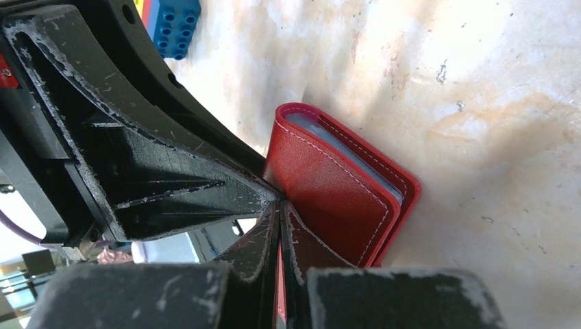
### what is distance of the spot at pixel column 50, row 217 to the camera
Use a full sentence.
Looking through the camera, the spot at pixel column 50, row 217 is about 12.2 centimeters away.

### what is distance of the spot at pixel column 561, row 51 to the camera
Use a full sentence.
Looking through the camera, the spot at pixel column 561, row 51 is about 6.8 centimeters away.

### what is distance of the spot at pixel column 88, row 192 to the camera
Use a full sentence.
Looking through the camera, the spot at pixel column 88, row 192 is about 12.2 centimeters away.

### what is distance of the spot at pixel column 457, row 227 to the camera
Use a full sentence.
Looking through the camera, the spot at pixel column 457, row 227 is about 9.5 centimeters away.

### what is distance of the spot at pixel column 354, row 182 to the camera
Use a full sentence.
Looking through the camera, the spot at pixel column 354, row 182 is about 11.0 centimeters away.

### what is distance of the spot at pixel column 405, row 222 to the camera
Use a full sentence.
Looking through the camera, the spot at pixel column 405, row 222 is about 11.0 centimeters away.

